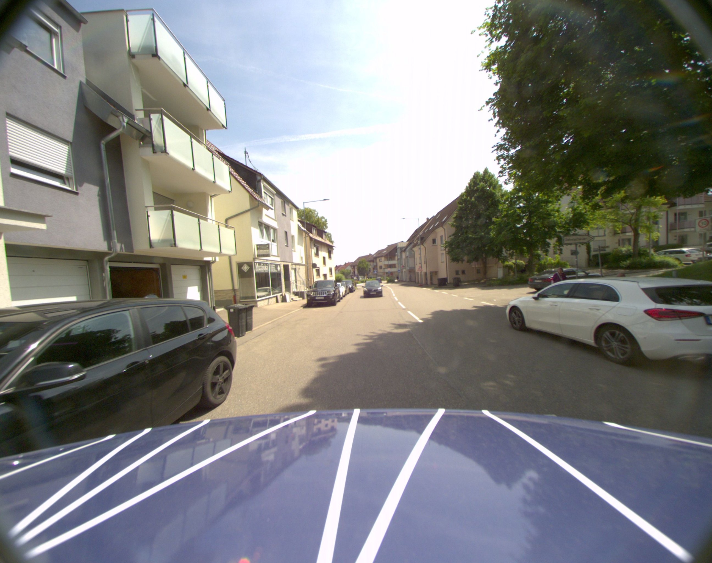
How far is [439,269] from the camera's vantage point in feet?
133

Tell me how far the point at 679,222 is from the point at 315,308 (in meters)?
43.6

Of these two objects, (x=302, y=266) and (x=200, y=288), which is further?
(x=302, y=266)

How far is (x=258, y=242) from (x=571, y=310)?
48.7 ft

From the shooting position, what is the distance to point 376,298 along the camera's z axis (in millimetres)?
22072

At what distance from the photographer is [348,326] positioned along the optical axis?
30.0 ft

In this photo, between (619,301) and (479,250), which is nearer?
(619,301)

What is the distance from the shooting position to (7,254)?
16.4 feet

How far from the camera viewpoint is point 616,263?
26.9 meters

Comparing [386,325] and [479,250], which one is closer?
[386,325]

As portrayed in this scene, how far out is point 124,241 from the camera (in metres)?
7.29

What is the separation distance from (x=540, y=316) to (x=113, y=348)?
7.35 meters

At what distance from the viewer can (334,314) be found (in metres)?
13.0

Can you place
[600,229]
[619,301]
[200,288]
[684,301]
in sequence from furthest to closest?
1. [600,229]
2. [200,288]
3. [619,301]
4. [684,301]

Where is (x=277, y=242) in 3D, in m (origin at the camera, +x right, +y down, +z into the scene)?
(-5.97, -3.14, 18.72)

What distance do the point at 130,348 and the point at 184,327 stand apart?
29.4 inches

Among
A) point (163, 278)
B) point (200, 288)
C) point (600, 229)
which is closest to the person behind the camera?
point (163, 278)

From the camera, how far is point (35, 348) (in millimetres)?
1705

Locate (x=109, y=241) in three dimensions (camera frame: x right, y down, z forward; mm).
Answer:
(-6665, -1153, 6726)

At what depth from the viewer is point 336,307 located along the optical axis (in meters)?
16.3

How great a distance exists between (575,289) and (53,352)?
7.48 metres

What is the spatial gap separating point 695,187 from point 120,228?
2195cm

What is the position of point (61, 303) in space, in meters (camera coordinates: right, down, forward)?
(-7.25, 0.47, 6.13)
